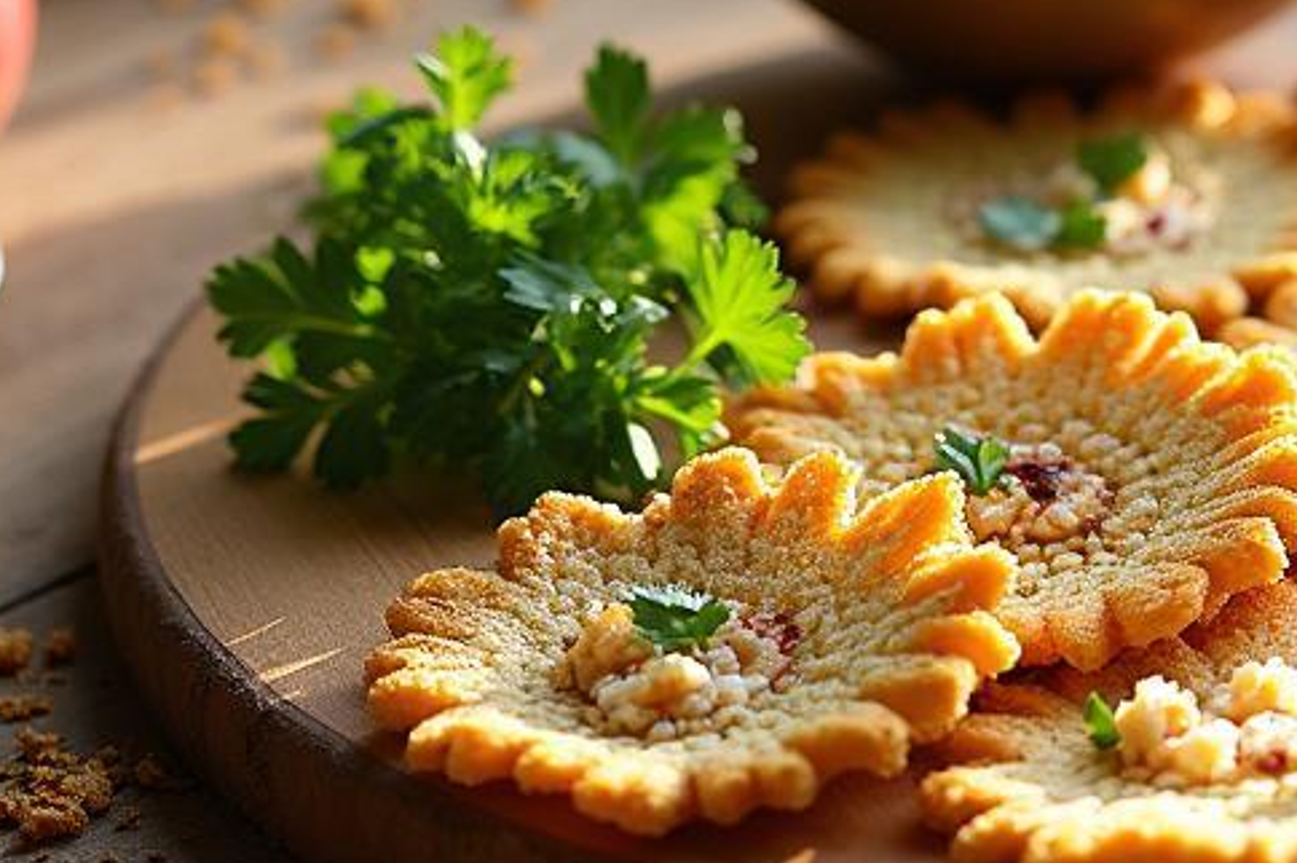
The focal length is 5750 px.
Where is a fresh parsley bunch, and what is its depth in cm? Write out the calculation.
Location: (507, 288)
Edges: (229, 349), (773, 245)
Span in pixels = sqrt((773 - 229)^2 + (349 - 245)^2) = 554 px
Real span: about 8.9 cm
Depth = focal length * real span / span in pixels = 5750 * 8.9 / 554 = 92.4 cm
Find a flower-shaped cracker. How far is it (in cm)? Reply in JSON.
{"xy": [1279, 746], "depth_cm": 84.2}
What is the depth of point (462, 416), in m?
0.916
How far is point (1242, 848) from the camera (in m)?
0.815
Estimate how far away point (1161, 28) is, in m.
1.041
